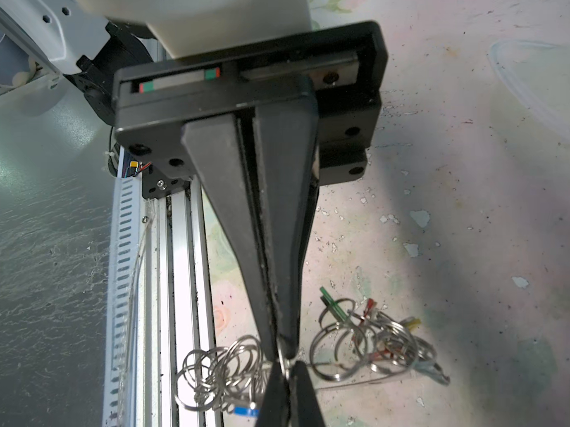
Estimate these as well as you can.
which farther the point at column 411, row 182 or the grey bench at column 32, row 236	grey bench at column 32, row 236
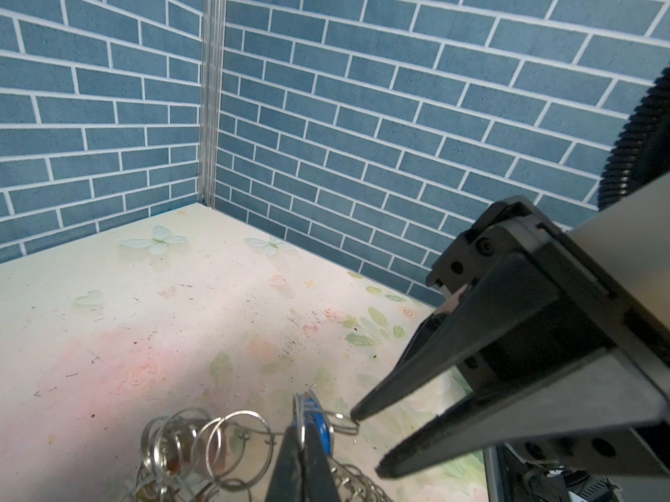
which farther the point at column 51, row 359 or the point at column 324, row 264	point at column 324, row 264
